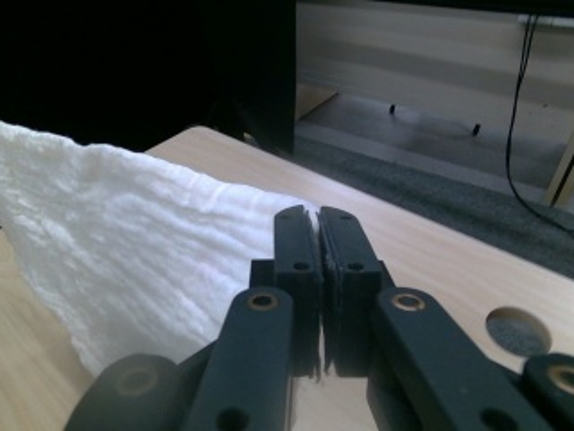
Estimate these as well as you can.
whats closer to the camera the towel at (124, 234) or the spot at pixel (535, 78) The closer one is the towel at (124, 234).
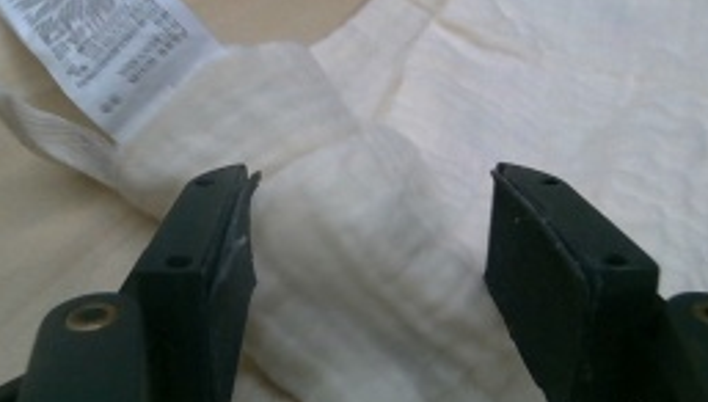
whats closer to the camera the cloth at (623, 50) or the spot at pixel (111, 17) The closer one is the spot at pixel (111, 17).
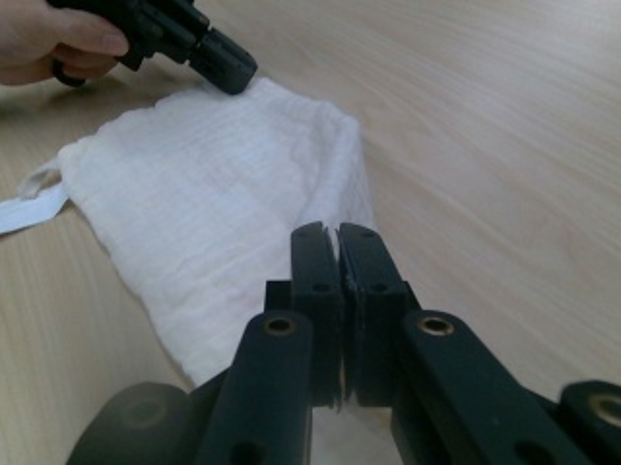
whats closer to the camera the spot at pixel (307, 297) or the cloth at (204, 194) The closer one is the spot at pixel (307, 297).
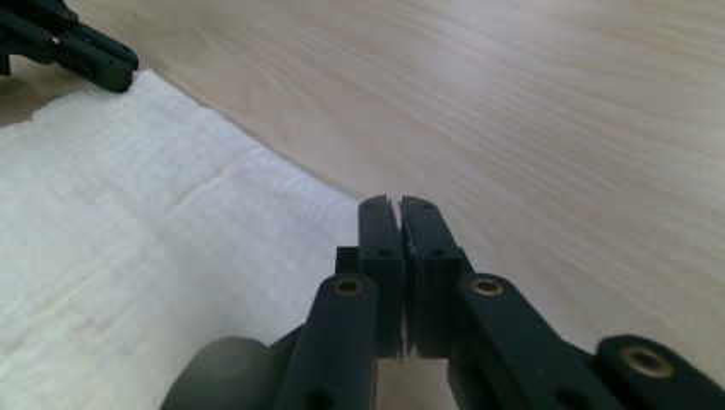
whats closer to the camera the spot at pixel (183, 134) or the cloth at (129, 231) The closer one is the cloth at (129, 231).
